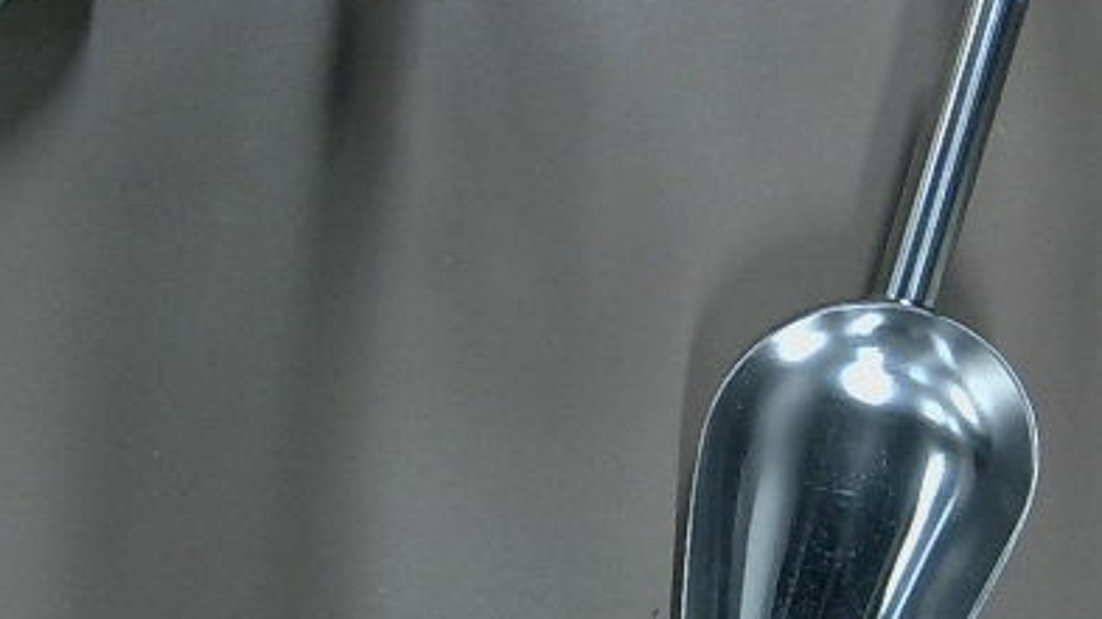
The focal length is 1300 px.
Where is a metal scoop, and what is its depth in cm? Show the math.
Position in the image: (865, 471)
Edges: (789, 325), (1035, 447)
Size in pixels = √((1035 − 789)² + (447 − 325)²) = 275 px
Physical size ≈ 7.9 cm
Depth = focal length × physical size ÷ size in pixels = 1300 × 7.9 ÷ 275 = 37.3 cm
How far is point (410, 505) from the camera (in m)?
0.410
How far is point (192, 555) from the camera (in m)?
0.408
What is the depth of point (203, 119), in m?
0.413
